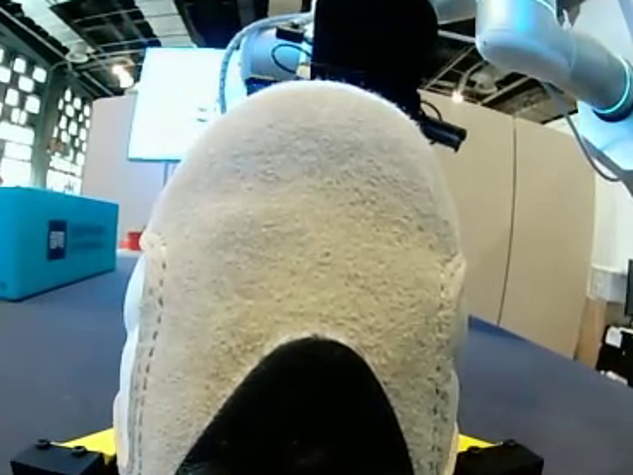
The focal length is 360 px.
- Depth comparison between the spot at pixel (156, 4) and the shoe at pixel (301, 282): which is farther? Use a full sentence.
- Checking the spot at pixel (156, 4) against the shoe at pixel (301, 282), the farther from the camera turns out to be the spot at pixel (156, 4).
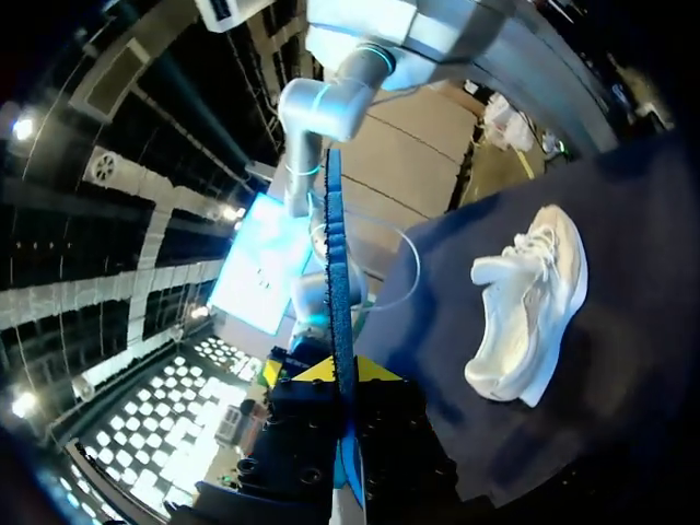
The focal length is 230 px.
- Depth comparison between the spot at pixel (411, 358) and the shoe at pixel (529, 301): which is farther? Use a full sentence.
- Checking the spot at pixel (411, 358) against the shoe at pixel (529, 301), the farther from the camera turns out to be the spot at pixel (411, 358).
